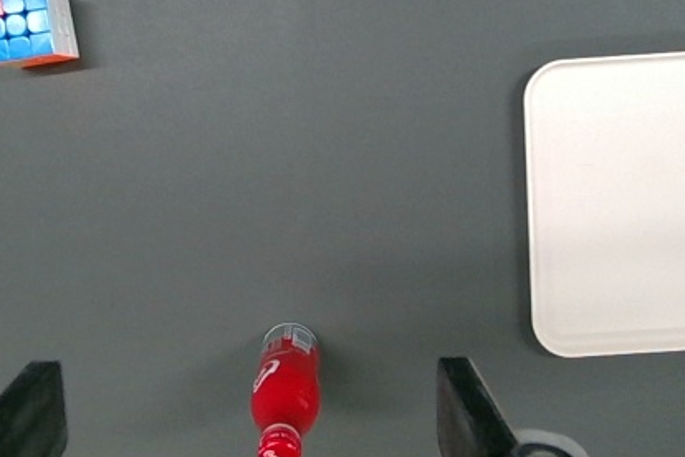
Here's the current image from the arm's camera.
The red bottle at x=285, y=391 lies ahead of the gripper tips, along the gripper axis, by 26.5 centimeters.
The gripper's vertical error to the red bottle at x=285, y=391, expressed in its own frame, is 15.9 centimeters down.
